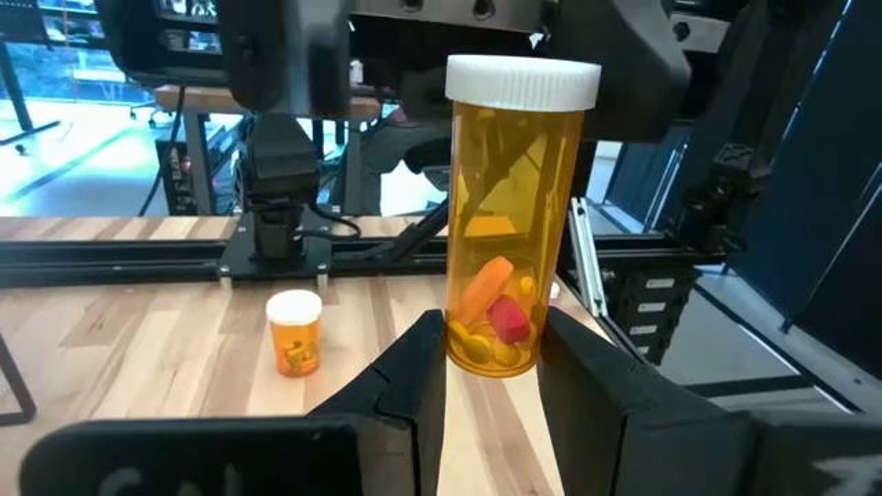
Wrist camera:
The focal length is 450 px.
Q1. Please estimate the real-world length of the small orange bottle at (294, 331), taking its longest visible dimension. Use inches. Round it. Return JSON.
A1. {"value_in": 3}

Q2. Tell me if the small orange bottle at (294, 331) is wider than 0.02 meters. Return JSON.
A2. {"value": true}

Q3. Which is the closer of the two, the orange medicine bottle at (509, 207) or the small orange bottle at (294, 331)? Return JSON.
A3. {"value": "orange medicine bottle"}

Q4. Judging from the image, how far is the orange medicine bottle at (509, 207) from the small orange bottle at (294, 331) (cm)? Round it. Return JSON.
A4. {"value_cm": 33}

